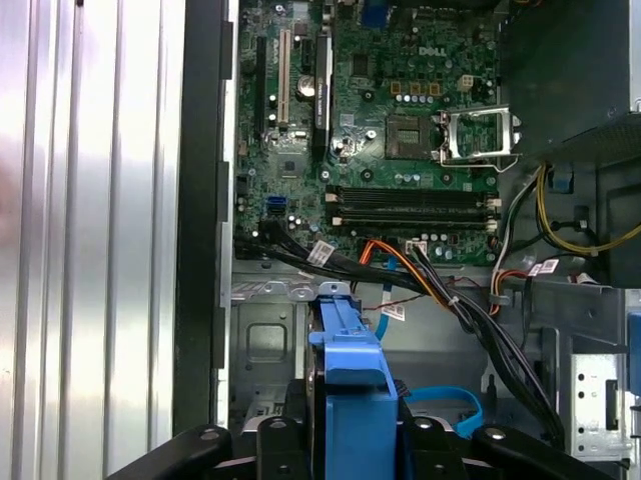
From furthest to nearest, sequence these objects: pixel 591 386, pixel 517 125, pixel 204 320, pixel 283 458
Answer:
pixel 517 125, pixel 591 386, pixel 204 320, pixel 283 458

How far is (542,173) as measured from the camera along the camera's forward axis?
0.36m

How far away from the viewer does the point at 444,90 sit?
37.4cm

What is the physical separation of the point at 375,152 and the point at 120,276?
264 millimetres

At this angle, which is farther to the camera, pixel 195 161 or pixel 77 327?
pixel 77 327

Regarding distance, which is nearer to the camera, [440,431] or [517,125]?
[440,431]

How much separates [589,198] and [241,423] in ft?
1.31

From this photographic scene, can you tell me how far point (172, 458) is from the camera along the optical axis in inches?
3.76

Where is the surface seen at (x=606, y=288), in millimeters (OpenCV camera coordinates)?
(177, 26, 241)

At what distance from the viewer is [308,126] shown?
0.36 m

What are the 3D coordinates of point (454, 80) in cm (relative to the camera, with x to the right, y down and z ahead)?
(12.9, -15.8, 37.5)

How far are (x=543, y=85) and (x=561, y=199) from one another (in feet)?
0.41

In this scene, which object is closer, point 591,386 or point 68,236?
point 591,386

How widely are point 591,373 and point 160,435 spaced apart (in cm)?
34.8

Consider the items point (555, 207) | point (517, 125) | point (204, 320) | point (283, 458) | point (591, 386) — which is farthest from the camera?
point (555, 207)

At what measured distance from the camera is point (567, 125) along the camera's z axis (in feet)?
0.95

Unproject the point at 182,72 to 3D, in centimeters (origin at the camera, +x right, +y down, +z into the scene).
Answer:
(-7.0, -9.0, 20.3)

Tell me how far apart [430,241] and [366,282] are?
89 mm

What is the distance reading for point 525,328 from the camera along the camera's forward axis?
0.986 ft

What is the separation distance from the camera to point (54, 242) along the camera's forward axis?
366 millimetres

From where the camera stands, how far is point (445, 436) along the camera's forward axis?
109 mm

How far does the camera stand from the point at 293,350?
0.38 metres

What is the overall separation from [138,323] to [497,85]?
40.8 cm
